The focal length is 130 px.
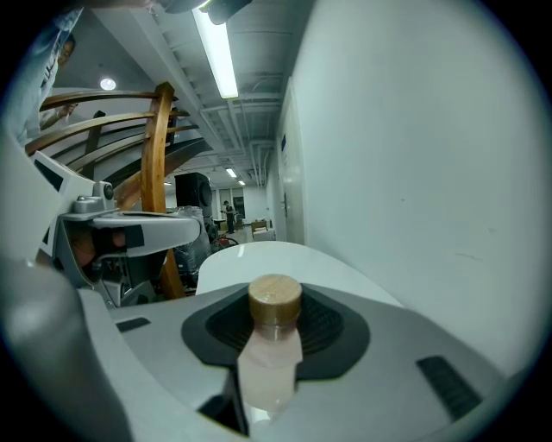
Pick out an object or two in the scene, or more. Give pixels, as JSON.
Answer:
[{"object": "small pale pink bottle", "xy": [270, 357]}, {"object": "cap", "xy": [276, 299]}]

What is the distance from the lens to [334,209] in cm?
47.6

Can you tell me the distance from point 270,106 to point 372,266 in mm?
1586

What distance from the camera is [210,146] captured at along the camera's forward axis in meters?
1.820

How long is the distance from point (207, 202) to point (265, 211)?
1.788 meters

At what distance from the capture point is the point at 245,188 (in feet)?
10.999

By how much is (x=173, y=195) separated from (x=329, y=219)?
382.5cm

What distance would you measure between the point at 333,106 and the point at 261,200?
3151 mm

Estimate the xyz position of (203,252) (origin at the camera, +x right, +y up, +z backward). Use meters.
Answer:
(-0.834, -0.373, -1.330)

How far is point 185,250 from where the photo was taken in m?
1.067

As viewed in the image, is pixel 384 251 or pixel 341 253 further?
pixel 341 253

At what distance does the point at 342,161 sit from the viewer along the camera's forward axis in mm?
379

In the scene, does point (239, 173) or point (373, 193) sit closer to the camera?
point (373, 193)

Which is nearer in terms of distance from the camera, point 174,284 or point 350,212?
point 350,212

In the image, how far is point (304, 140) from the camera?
66.9cm

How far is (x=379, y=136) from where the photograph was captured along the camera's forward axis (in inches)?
8.64

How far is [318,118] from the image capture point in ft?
1.542

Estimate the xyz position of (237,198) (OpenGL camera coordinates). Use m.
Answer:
(-1.029, 0.533, -3.289)
